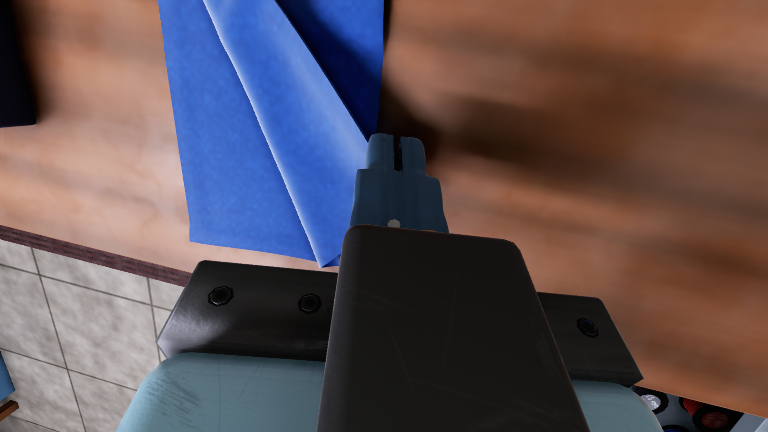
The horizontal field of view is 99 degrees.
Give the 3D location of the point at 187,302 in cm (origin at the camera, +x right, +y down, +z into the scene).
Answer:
(-3.8, 1.7, 6.5)

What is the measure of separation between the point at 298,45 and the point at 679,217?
8.95 inches

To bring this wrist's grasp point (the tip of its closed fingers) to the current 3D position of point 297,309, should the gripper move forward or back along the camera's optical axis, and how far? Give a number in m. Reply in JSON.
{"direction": "back", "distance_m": 0.089}

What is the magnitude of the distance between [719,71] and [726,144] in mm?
37

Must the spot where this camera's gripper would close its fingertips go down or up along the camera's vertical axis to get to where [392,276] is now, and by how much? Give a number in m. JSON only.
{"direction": "down", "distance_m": 0.035}

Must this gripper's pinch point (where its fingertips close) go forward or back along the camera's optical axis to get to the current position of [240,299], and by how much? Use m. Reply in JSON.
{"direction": "back", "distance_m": 0.089}

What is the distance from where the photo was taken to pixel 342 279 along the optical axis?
0.049 m

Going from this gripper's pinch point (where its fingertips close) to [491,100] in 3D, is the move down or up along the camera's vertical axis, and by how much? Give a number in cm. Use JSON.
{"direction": "up", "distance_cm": 3.8}

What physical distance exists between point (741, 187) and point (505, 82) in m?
0.136

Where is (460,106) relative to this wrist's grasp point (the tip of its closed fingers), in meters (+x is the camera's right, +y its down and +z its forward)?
(0.039, -0.036, 0.032)

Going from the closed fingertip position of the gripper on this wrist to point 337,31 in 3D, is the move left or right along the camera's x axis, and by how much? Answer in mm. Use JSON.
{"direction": "left", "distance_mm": 29}

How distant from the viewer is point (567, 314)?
0.075 meters

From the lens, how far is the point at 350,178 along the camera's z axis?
19.2cm

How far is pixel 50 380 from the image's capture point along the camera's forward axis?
73.24 inches

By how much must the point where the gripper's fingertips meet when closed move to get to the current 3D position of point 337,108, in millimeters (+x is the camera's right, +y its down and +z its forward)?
(-28, -30, 14)

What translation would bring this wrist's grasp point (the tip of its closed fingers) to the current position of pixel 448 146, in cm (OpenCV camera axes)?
(3.4, -1.6, 4.1)

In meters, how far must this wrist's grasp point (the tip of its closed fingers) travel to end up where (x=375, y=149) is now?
0.023

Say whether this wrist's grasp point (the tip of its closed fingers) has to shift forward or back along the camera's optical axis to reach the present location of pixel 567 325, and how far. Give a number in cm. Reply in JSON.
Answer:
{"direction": "back", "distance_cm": 8.3}

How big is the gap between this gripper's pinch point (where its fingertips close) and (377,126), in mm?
54

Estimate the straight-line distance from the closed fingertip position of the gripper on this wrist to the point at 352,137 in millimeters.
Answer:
30
